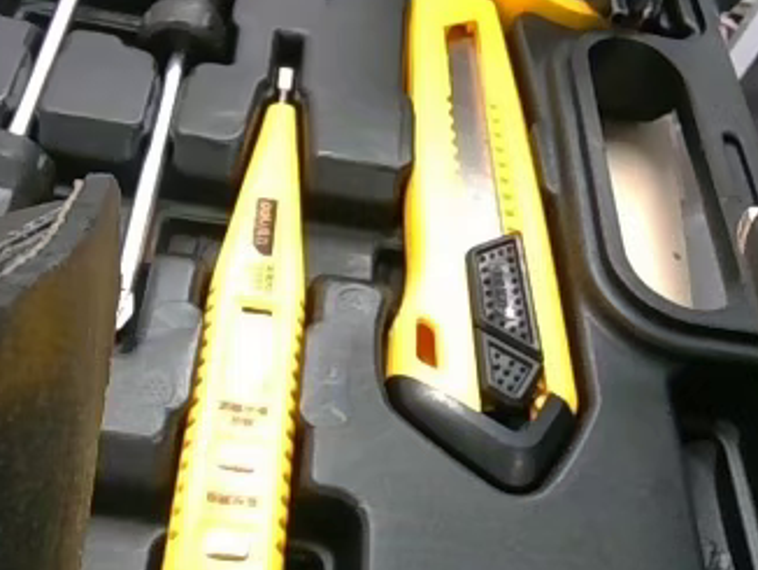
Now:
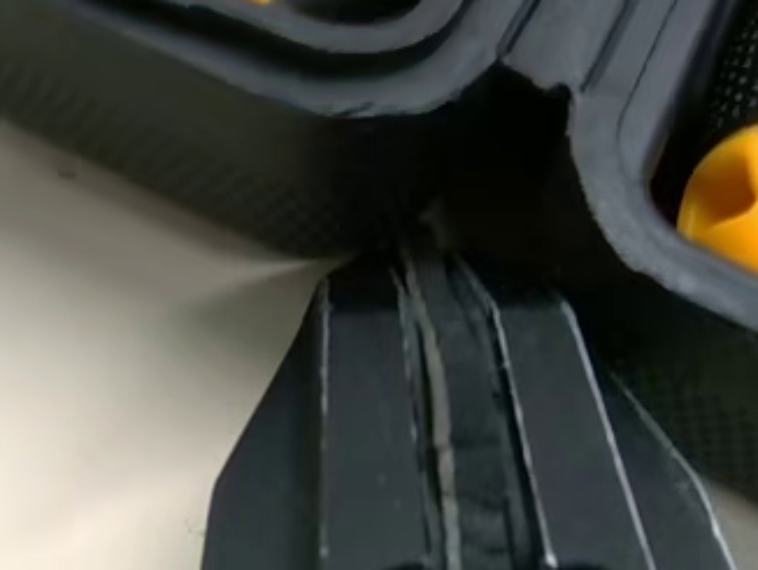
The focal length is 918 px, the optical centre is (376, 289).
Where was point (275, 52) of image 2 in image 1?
out of view
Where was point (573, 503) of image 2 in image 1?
out of view
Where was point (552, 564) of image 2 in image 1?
out of view
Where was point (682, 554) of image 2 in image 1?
on the gripper
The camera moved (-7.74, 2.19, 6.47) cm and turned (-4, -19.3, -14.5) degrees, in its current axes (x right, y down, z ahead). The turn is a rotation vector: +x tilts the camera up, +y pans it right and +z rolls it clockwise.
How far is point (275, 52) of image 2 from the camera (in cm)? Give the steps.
Same point in image 1: out of view, so can't triangulate
Estimated depth ≈ 7.3 cm
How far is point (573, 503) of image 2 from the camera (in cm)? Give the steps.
Same point in image 1: out of view, so can't triangulate
Estimated depth ≈ 5.6 cm
